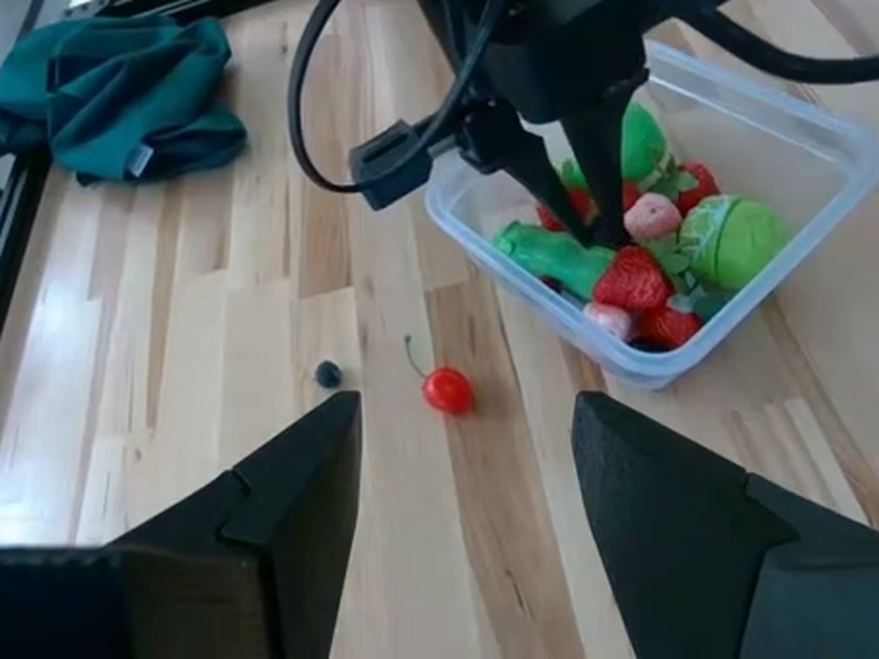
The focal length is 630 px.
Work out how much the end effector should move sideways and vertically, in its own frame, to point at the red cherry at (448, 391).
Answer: 0.2 centimeters to the right; 9.6 centimeters down
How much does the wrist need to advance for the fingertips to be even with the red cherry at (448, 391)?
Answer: 20.3 centimeters
